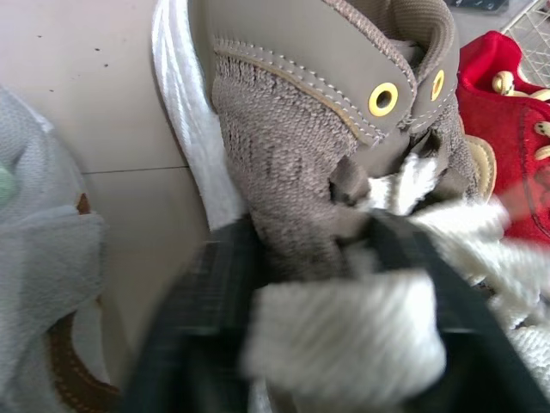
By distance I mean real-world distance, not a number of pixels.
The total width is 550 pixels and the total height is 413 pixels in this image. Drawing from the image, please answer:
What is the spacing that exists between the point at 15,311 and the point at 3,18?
0.392ft

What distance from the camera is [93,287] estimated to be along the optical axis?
0.288 feet

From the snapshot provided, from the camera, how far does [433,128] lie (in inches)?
4.19

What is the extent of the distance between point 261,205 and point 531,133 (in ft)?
0.544

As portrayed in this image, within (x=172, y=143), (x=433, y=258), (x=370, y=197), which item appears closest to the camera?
(x=433, y=258)

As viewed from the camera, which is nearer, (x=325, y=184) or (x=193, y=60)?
(x=325, y=184)

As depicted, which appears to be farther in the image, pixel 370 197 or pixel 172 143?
pixel 172 143

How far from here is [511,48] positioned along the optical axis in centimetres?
20.0

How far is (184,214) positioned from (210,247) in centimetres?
5.9

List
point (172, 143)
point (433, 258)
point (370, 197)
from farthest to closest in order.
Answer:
point (172, 143)
point (370, 197)
point (433, 258)

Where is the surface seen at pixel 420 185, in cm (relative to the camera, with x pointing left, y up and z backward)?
(-4.5, 0.7, -10.7)

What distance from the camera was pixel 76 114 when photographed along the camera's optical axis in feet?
0.413

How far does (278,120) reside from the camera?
0.076 metres

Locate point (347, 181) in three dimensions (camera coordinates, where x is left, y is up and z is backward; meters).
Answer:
(-0.017, 0.006, -0.083)

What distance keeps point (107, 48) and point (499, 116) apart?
0.198 meters

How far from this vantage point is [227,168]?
0.108 m

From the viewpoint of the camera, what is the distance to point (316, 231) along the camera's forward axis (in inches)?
3.10

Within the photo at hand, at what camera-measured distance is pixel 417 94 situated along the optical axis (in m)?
0.090

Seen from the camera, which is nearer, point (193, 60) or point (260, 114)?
point (260, 114)

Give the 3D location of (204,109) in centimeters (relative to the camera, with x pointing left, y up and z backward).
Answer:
(2.6, 3.4, -11.9)

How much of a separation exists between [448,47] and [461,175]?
0.044 metres

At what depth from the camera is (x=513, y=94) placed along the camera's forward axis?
0.197 meters

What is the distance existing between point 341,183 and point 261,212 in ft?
0.068
